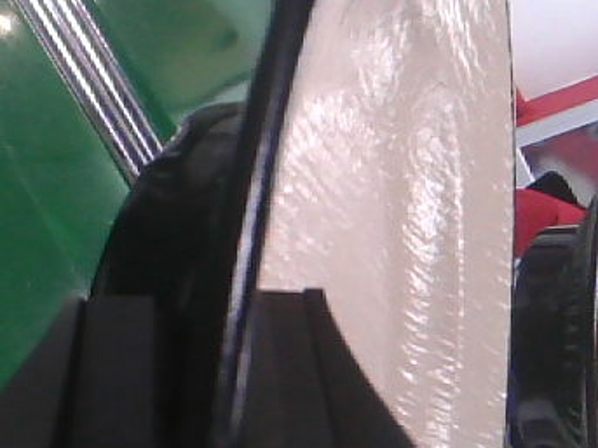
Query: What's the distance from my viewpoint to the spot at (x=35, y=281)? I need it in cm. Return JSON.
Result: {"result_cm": 49.3}
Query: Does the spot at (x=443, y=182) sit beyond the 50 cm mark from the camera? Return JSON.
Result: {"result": false}
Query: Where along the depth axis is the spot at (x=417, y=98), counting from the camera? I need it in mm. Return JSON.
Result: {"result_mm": 214}
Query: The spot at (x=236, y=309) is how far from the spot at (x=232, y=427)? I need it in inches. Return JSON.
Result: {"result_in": 0.5}
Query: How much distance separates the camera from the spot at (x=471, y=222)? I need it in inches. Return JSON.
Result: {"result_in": 9.9}
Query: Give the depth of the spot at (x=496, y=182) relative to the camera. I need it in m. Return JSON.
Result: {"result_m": 0.257}
